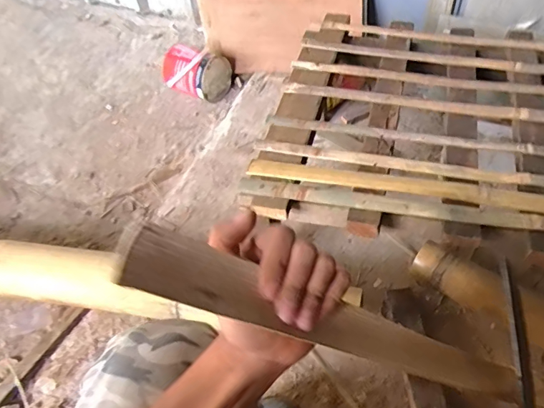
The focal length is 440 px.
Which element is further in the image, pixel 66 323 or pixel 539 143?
pixel 66 323

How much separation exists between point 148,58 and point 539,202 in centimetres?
146.1

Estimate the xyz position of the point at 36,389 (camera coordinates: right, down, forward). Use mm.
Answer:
(-449, 364, 950)

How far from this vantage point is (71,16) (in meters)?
1.867

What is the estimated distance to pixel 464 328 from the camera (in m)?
0.879

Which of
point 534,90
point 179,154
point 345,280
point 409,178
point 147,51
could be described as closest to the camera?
point 345,280

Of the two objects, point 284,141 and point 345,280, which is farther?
point 284,141

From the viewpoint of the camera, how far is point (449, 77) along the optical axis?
3.066 ft

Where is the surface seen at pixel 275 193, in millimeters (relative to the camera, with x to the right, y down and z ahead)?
(13, -19, 788)

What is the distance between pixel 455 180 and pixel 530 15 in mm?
826

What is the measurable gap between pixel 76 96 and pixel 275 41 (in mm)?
704

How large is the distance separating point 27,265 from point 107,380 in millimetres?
658

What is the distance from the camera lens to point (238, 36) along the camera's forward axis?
147.7cm

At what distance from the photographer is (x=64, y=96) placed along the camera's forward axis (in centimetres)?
158.4

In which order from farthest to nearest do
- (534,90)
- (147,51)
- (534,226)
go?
(147,51) > (534,90) > (534,226)

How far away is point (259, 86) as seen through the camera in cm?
147.0

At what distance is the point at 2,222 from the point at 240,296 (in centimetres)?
116.5

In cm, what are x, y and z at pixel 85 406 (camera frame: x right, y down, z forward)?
(-15.7, 17.7, 41.6)

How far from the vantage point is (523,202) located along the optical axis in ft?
2.251

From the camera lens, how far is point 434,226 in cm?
75.0

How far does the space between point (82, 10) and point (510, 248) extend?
194.6 cm

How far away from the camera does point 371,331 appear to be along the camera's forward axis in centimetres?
35.3

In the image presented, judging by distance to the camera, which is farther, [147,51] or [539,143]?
[147,51]
